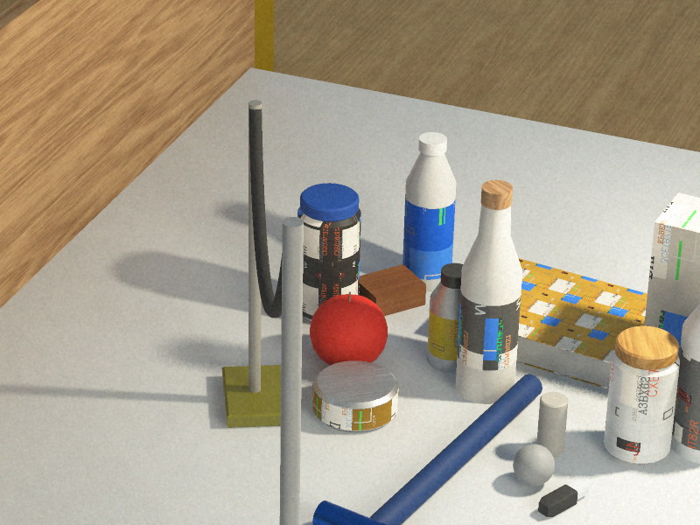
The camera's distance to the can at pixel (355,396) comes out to 2.25 metres.
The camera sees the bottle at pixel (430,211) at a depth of 2.45 metres.
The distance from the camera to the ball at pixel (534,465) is 2.16 metres.
